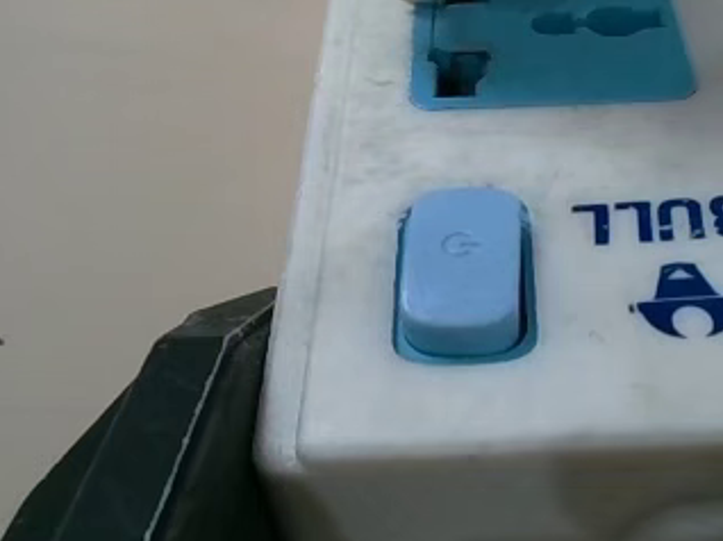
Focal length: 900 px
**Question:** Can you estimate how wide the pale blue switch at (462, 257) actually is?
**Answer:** 10 millimetres

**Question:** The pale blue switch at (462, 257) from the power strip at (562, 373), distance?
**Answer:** 13 millimetres

